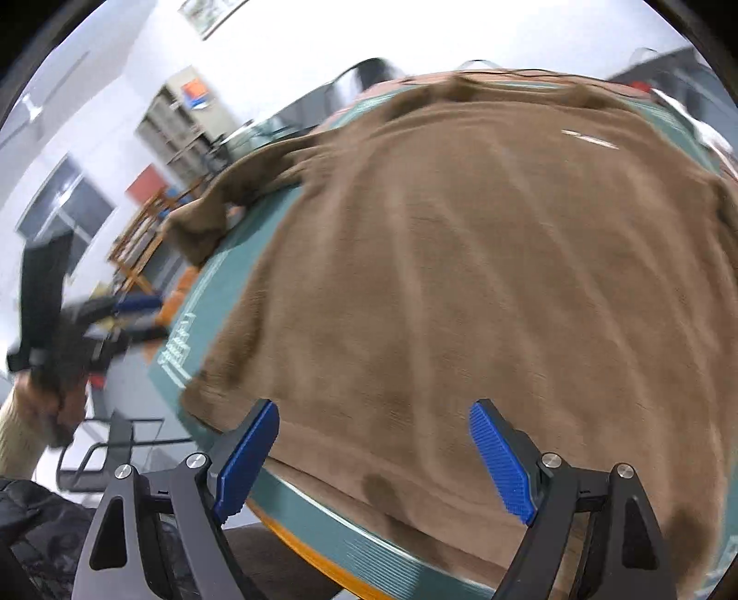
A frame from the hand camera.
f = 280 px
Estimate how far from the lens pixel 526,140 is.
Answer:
26.3 cm.
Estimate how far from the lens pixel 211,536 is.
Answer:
4.3 cm.
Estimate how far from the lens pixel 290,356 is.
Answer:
21.0 cm.
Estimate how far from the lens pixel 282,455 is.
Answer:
17.3 cm.
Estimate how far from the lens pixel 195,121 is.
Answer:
215.3 cm.
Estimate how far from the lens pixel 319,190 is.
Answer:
30.9 cm.
